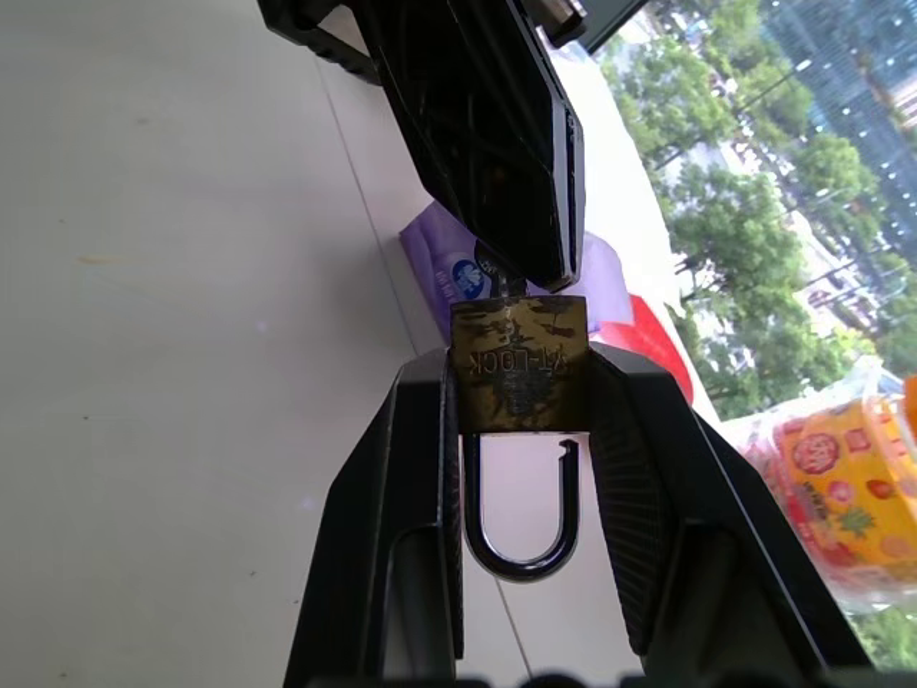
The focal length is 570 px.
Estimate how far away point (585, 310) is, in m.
0.10
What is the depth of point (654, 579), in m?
0.07
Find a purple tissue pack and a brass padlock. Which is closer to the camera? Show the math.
Purple tissue pack: at (437, 242), depth: about 34.2 cm
Brass padlock: at (520, 347), depth: about 9.6 cm
Comparison: 9.6 < 34.2
Closer: brass padlock
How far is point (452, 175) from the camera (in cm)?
11.0
